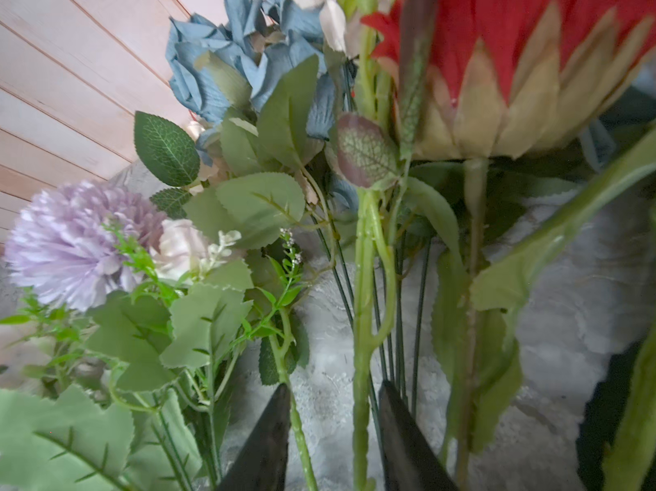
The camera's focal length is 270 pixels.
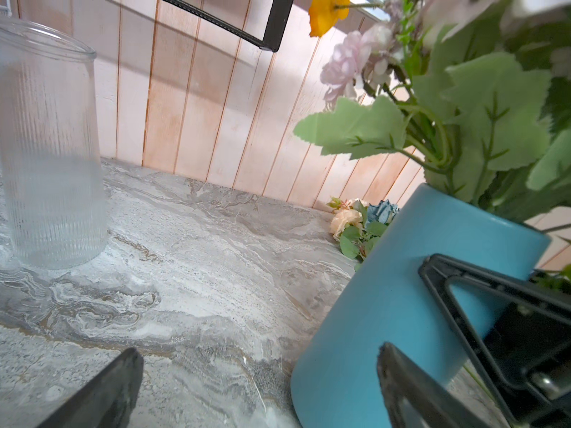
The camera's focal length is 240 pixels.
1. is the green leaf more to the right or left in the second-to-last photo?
left
